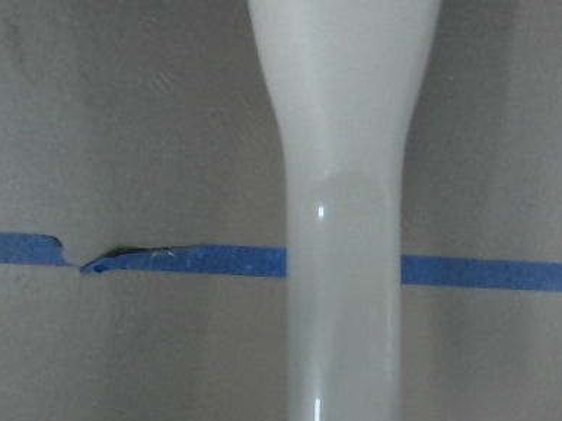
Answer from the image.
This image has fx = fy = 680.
### Distance between point [149, 410] and point [488, 144] please
Measure in cm. No need to be exact. Leave out the unit.
14

### Estimate how far from the lens point [53, 262] is. Measure in cm. No need to be exact. Leave out the unit.
20

### Who's farther from the camera here, point [491, 241] or point [380, 337]?
point [491, 241]

